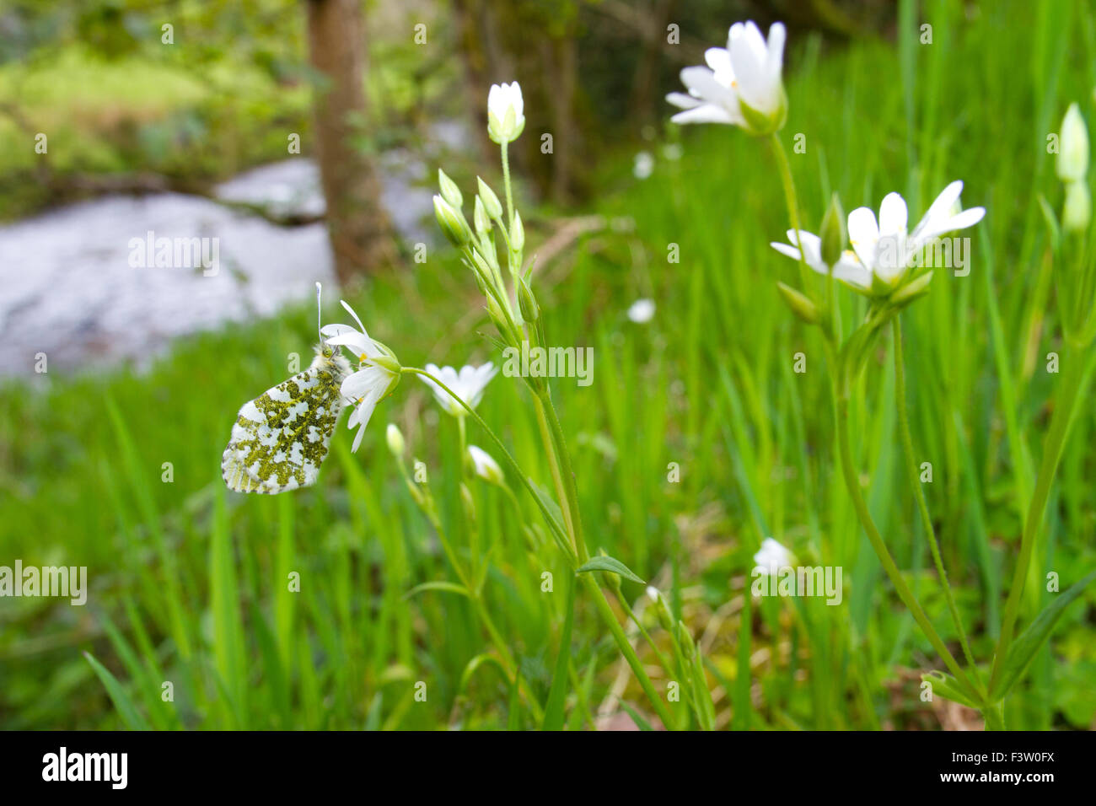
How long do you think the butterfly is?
Maybe 1.0 in.

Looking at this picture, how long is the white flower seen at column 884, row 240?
I'd guess 1.1 in.

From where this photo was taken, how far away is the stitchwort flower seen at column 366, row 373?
Its depth is about 5.0 in.

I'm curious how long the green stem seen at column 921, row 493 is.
Around 2.1 in long.

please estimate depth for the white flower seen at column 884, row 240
The depth is 4.5 in.

